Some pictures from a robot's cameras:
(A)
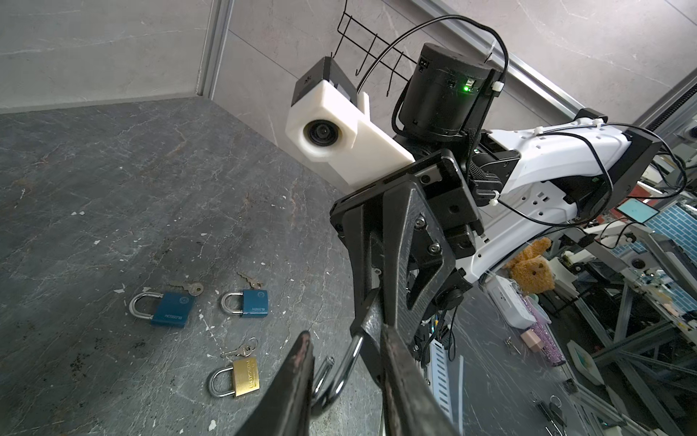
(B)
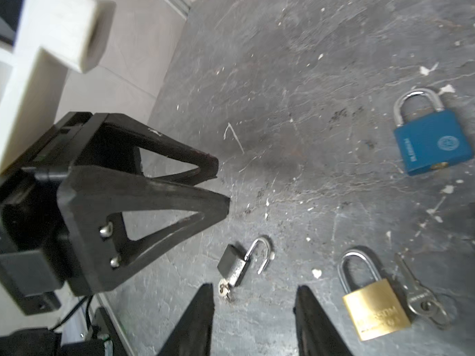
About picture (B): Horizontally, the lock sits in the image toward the right.
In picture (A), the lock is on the left.
